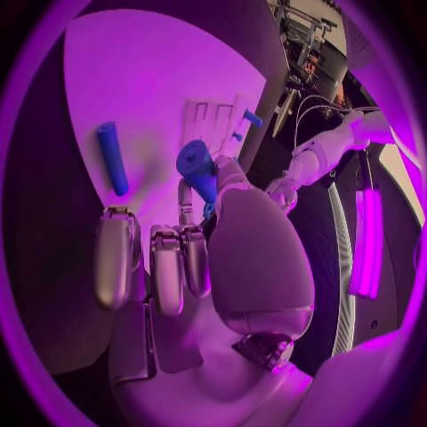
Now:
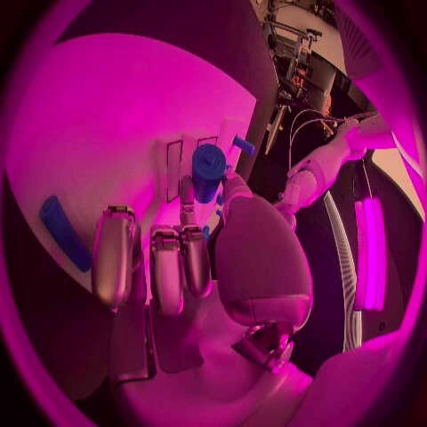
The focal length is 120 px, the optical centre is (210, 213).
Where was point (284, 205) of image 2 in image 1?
[287, 181]
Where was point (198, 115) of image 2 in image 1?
[218, 86]
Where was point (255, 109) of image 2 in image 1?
[265, 89]
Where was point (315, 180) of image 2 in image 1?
[318, 161]
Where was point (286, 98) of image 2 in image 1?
[296, 82]
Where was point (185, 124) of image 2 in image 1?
[207, 92]
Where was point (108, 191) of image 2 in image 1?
[146, 133]
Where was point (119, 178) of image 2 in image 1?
[156, 124]
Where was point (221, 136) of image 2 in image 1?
[235, 106]
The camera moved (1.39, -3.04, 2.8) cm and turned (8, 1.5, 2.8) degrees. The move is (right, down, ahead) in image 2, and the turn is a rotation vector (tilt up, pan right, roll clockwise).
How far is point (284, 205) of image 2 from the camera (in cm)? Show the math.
Same point in image 1: (287, 181)
Lens distortion: too large to triangulate
Depth by eye ≈ 33.4 cm
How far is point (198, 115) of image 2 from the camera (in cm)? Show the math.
Same point in image 1: (218, 86)
Lens distortion: too large to triangulate
Depth by eye ≈ 12.1 cm
